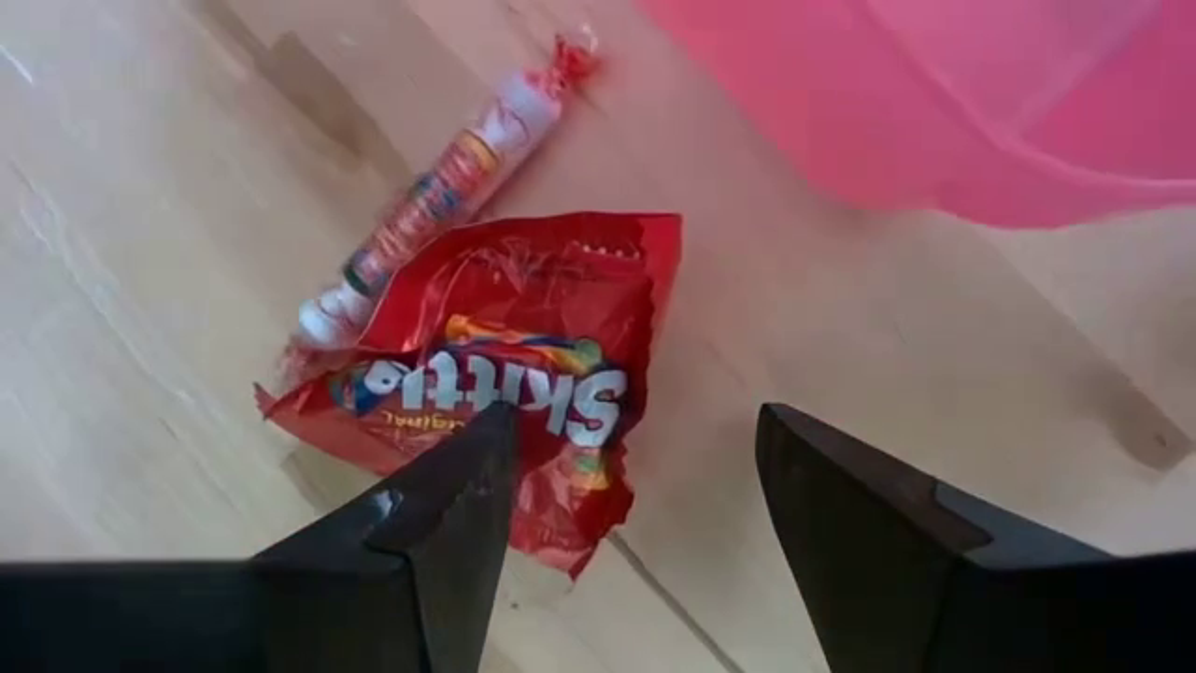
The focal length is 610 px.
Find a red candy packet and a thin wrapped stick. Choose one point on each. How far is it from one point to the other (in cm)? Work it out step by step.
Red candy packet: pixel (507, 382), depth ≈ 10.4 cm
Thin wrapped stick: pixel (440, 178), depth ≈ 11.4 cm
Difference in the image plane ≈ 4.0 cm
Depth difference = 11.4 − 10.4 = 1.0 cm
Total distance = √(difference in the image plane² + depth difference²) = √(4.0² + 1.0²) = 4.1 cm
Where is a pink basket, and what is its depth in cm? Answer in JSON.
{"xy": [972, 94], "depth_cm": 10.7}
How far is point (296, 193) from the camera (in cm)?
12.8
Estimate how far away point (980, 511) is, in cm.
6.9
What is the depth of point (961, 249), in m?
0.108
